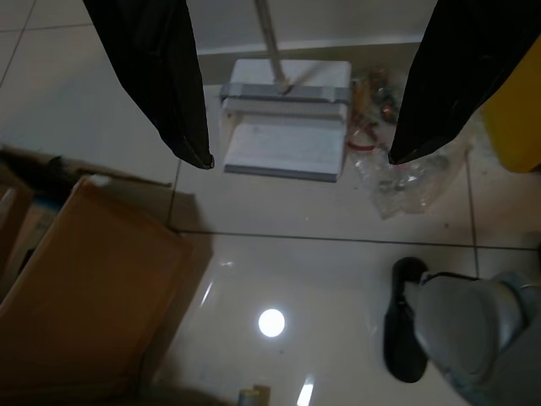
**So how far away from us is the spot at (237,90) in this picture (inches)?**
That's 22.1 inches.

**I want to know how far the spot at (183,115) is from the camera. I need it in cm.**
Looks like 7.8 centimetres.

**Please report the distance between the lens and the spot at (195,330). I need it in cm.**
Somewhere near 57.5 centimetres.

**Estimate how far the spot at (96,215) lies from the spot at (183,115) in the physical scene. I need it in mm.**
Straight line: 320 millimetres.

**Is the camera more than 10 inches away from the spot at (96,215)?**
Yes.

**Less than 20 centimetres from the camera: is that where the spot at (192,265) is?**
No.

